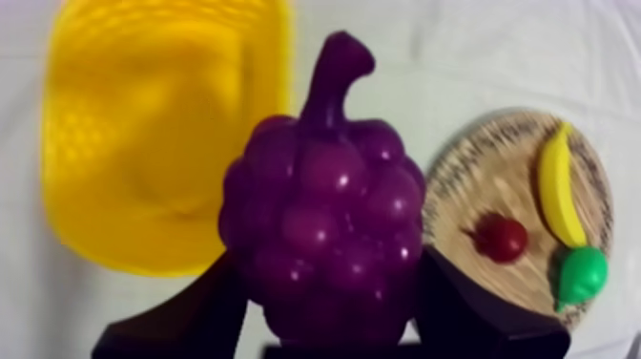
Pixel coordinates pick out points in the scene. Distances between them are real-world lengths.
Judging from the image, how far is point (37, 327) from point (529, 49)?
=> 27.5in
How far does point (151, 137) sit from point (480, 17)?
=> 15.0in
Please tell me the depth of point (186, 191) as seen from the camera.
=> 13.4in
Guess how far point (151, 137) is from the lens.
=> 13.1in
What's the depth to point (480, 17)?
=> 14.5in
